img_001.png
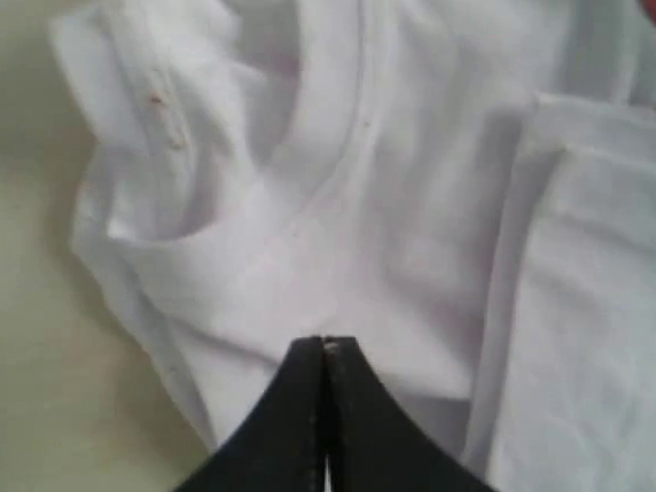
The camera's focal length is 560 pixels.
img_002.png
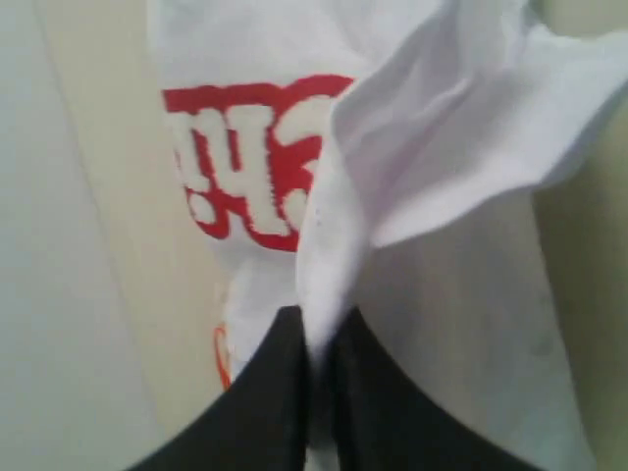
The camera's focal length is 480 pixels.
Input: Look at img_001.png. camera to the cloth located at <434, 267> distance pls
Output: ~185 millimeters
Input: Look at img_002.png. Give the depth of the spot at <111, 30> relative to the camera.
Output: ~346 millimeters
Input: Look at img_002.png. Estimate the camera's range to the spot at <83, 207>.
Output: ~465 millimeters
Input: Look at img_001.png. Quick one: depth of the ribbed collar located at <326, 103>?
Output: ~170 millimeters
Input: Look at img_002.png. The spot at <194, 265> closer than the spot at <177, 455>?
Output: No
